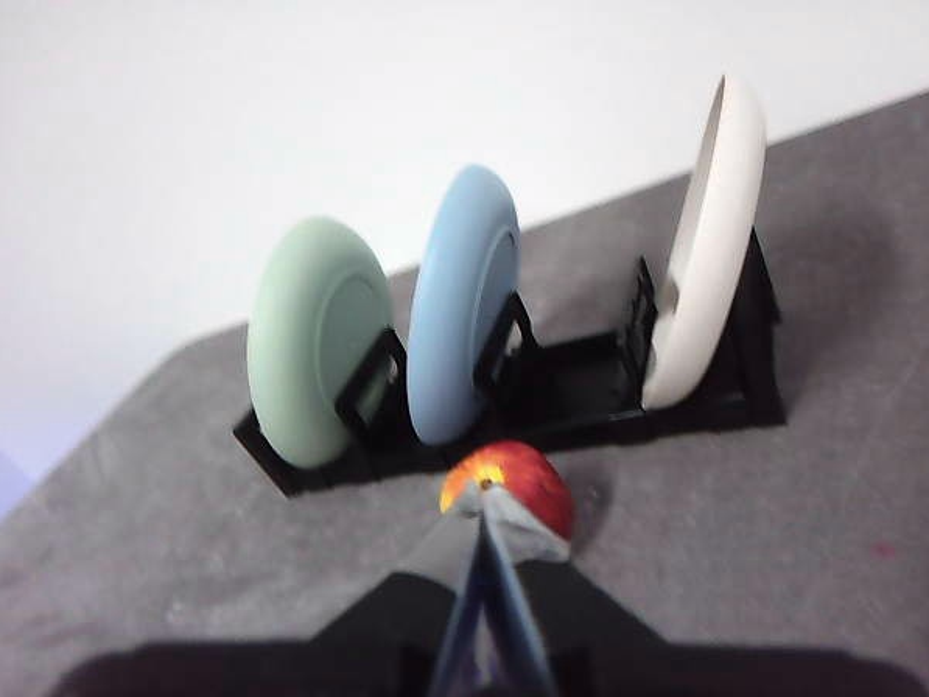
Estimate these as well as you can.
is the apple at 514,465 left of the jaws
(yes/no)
No.
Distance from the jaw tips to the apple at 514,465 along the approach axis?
~22.1 centimetres.
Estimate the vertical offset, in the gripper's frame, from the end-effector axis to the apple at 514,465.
Down by 11.3 centimetres.
